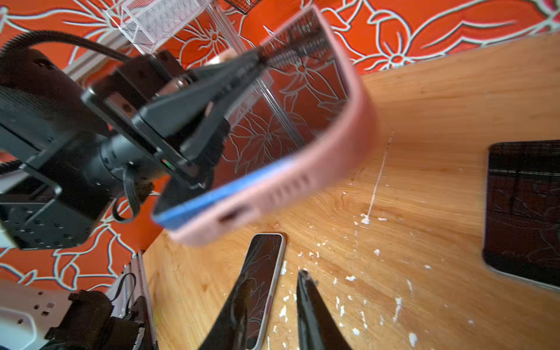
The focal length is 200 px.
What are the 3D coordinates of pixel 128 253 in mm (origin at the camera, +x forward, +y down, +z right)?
(630, 252, -466)

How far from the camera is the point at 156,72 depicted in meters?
0.15

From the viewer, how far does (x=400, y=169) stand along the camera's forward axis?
0.966 feet

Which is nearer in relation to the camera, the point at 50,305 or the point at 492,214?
the point at 492,214

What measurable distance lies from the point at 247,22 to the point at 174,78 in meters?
0.65

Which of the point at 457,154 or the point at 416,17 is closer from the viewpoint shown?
the point at 457,154

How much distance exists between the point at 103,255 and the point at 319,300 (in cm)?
76.7

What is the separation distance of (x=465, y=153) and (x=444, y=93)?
0.13 m

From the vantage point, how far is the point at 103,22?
0.53m

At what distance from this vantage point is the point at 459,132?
0.910 ft

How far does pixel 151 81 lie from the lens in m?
0.14

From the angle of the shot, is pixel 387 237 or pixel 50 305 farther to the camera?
pixel 50 305

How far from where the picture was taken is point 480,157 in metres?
0.24

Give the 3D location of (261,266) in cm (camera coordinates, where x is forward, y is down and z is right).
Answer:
(31.7, 14.6, -1.9)

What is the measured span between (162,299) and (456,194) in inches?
21.57

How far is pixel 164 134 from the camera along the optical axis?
12.9cm

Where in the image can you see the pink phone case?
[333,157]

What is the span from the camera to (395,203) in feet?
0.88
